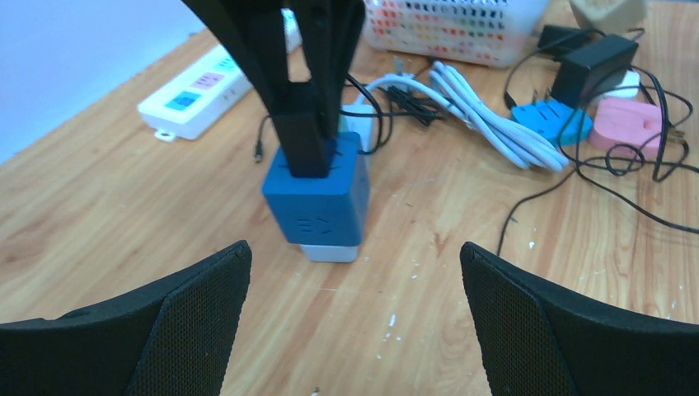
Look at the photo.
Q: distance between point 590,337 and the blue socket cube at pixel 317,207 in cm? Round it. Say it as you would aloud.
eighteen centimetres
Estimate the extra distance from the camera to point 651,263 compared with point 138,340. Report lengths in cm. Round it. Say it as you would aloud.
nineteen centimetres
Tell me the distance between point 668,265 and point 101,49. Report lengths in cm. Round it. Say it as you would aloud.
sixty-nine centimetres
